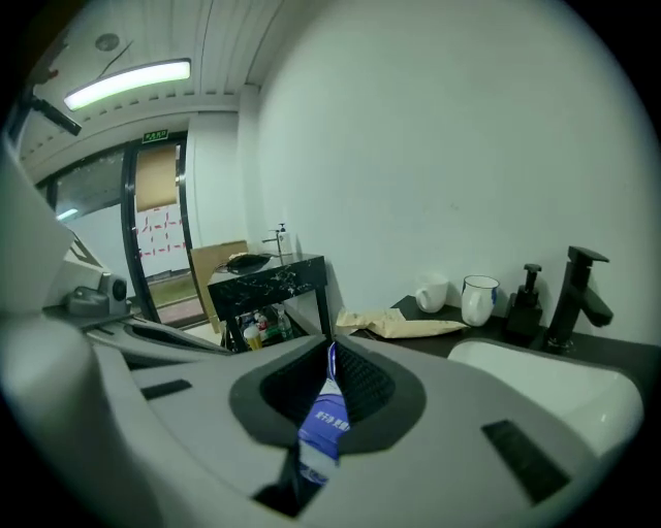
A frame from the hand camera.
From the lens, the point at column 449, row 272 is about 32.7 centimeters away.
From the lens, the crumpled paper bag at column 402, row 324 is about 27.8 centimeters away.
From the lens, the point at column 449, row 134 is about 24.2 centimeters away.
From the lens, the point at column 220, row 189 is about 141.6 centimeters away.
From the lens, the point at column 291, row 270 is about 63.9 centimeters away.
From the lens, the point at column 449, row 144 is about 25.1 centimeters away.
